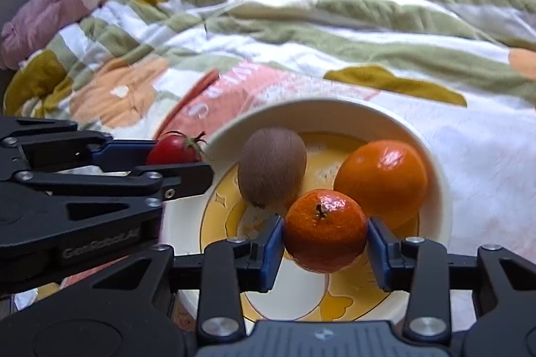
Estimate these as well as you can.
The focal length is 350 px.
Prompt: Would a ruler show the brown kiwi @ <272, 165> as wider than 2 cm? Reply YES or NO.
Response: YES

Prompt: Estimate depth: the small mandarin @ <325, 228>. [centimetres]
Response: 12.4

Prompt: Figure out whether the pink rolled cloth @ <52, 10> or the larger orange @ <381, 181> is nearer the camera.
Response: larger orange

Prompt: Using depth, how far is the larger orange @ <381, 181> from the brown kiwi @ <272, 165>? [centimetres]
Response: 7.9

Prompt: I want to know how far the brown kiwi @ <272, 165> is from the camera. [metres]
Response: 0.244

